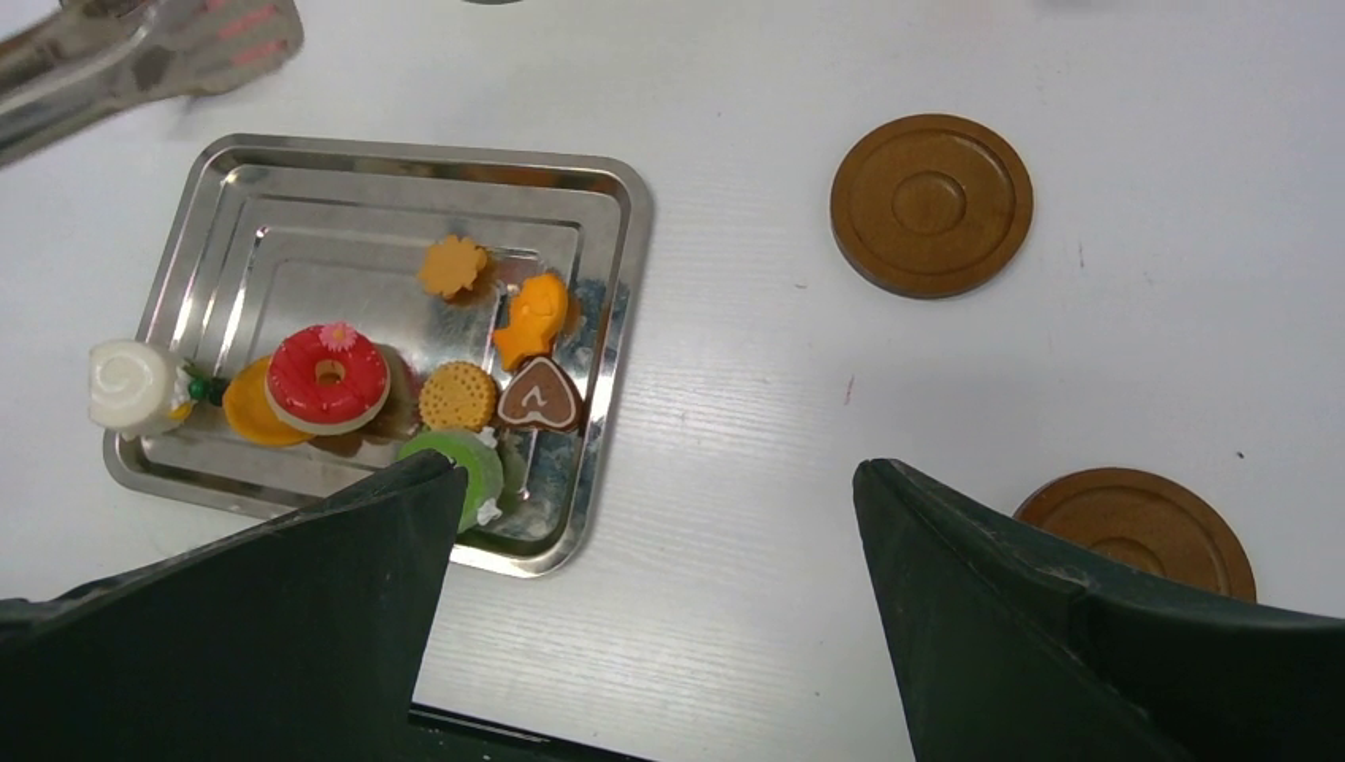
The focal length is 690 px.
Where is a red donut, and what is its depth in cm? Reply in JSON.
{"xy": [329, 373], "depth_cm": 41.6}
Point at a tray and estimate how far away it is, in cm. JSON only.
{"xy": [310, 221], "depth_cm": 47.5}
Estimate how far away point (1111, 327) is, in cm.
36.3
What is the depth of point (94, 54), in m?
0.250
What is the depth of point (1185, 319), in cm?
35.7
